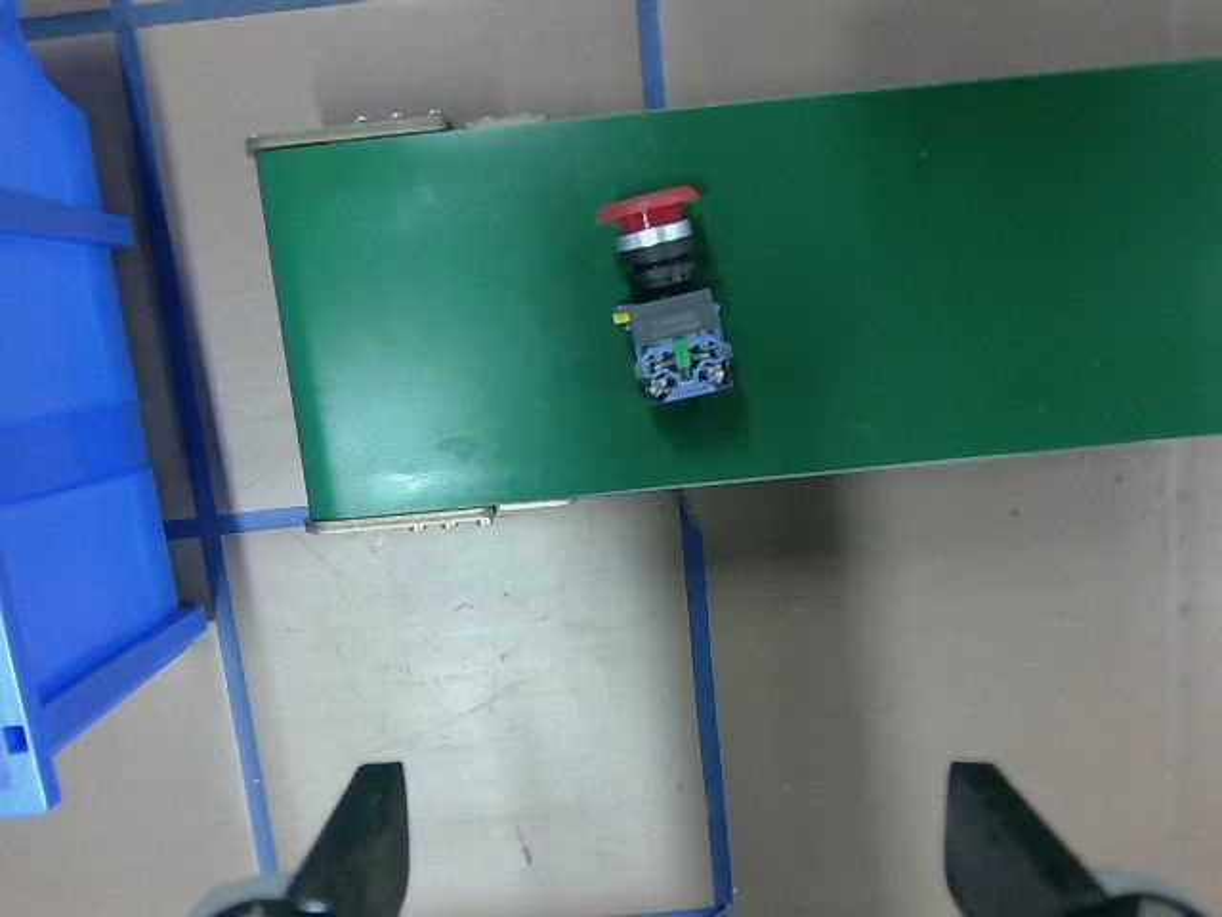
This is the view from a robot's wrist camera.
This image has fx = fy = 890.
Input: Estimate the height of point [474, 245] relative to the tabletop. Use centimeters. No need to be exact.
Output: Its height is 7 cm.
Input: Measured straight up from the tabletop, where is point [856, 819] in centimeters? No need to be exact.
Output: It's 0 cm up.
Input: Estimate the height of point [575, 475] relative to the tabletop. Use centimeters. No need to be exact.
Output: Its height is 7 cm.
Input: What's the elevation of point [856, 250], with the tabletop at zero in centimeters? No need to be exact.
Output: It's 7 cm up.
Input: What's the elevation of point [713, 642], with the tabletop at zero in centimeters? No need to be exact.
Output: Its height is 0 cm.
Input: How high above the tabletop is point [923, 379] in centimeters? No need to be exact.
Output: It's 7 cm up.
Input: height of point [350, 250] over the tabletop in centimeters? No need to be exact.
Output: It's 7 cm up.
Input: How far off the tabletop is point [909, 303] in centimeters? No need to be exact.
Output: It's 7 cm up.
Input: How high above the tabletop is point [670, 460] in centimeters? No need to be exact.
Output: Its height is 7 cm.
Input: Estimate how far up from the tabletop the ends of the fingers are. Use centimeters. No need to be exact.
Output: I'd estimate 28 cm.
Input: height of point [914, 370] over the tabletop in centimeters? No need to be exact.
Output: It's 7 cm up.
